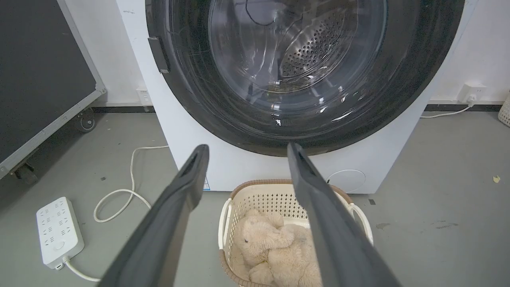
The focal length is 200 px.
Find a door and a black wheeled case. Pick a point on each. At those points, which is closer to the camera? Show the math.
Door: pixel (199, 99), depth ~ 38.8 cm
Black wheeled case: pixel (40, 71), depth ~ 70.6 cm
Comparison: 38.8 < 70.6
Answer: door
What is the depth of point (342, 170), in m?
0.537
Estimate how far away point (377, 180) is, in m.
0.559
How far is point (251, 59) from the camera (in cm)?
40.4
